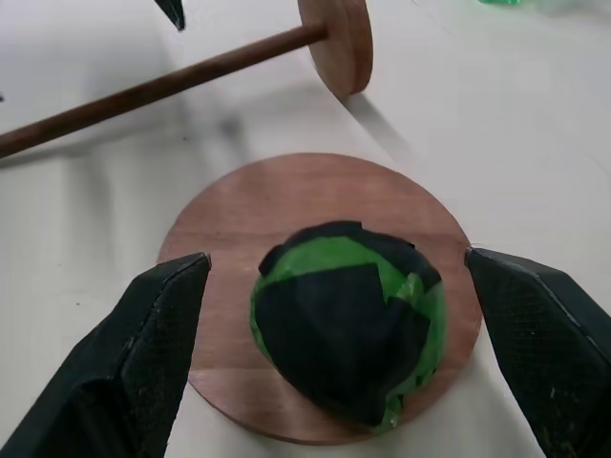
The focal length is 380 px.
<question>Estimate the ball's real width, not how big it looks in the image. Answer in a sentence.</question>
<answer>The width of the ball is 5.7 cm.</answer>
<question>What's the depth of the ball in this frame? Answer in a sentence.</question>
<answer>The distance between the lens and the ball is 9.4 cm.</answer>
